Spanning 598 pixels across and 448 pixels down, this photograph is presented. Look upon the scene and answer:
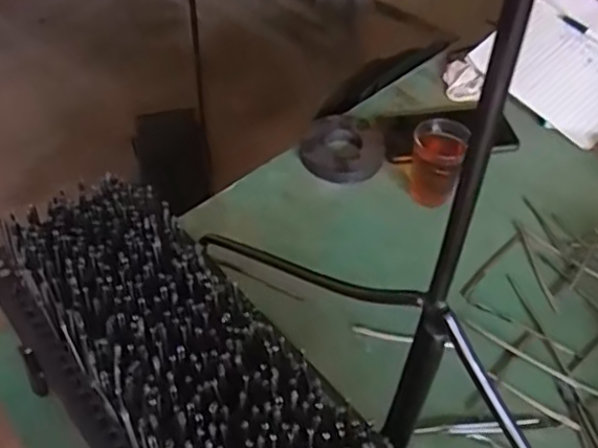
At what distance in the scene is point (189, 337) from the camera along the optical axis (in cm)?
41.1

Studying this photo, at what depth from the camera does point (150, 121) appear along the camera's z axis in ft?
5.240

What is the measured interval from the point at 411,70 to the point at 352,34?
86.7 centimetres

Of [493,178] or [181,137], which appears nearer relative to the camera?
[493,178]

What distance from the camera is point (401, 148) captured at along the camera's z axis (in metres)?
0.705

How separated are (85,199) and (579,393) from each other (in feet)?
1.450

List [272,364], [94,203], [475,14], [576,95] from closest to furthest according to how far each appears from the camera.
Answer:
1. [272,364]
2. [94,203]
3. [576,95]
4. [475,14]

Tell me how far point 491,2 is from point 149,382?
3.732 ft

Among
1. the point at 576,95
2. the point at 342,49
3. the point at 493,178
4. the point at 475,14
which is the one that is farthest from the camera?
the point at 342,49

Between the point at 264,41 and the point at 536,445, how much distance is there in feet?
4.407

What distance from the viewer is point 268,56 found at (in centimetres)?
166.3

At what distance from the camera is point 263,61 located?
1.668 m

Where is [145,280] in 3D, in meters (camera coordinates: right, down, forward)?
(-0.109, 0.039, 0.441)

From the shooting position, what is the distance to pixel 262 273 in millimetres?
575

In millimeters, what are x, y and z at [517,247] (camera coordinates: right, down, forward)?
(223, 23, 631)

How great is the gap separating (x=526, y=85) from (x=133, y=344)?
61.3 centimetres

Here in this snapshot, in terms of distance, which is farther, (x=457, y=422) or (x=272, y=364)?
(x=457, y=422)

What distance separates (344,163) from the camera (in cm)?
68.8

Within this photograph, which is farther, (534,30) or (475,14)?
(475,14)

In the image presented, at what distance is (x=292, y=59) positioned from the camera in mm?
1668

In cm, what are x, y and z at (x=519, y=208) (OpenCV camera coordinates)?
(24.2, -1.7, 67.4)

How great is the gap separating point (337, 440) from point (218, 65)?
1.420 m

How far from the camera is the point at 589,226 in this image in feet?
2.145
